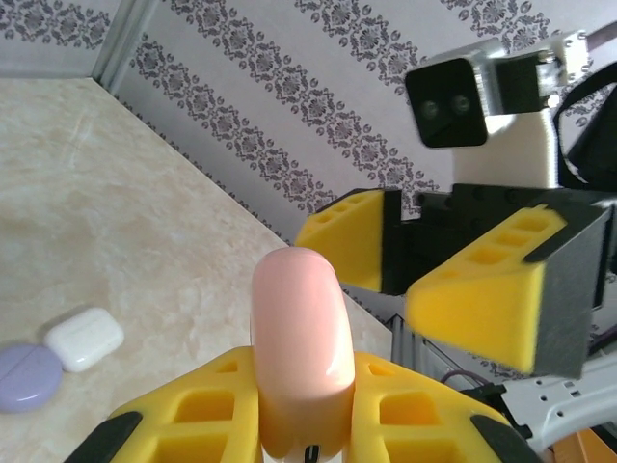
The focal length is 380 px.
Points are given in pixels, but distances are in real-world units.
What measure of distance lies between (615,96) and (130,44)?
0.739 metres

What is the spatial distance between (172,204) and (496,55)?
0.479 metres

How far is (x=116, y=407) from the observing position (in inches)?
12.23

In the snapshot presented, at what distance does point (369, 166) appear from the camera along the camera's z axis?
66.2 cm

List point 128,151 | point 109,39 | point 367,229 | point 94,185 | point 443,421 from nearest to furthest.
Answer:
point 443,421 < point 367,229 < point 94,185 < point 128,151 < point 109,39

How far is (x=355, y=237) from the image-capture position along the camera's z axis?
7.95 inches

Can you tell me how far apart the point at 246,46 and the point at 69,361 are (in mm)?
553

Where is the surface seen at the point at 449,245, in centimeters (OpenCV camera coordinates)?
(7.7, 0.6, 19.8)

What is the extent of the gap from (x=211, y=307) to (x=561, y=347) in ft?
1.290

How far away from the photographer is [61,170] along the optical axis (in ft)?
1.512

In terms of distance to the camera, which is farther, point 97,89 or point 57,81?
point 97,89

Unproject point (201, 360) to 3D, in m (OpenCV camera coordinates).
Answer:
(-0.106, 0.131, 0.395)

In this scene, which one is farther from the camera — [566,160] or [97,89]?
[97,89]

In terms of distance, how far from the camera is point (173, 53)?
0.682 m

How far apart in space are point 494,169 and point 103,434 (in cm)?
19.0

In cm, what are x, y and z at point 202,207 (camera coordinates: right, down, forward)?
(-15.5, -4.2, 59.5)

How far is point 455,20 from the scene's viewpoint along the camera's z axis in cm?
55.3

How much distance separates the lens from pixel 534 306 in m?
0.108

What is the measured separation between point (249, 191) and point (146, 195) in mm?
241

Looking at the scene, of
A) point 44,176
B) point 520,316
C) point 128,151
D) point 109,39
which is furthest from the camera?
point 109,39

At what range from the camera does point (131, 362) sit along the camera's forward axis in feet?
1.138

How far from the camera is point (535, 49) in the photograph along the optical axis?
6.13 inches

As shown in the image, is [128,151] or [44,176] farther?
[128,151]
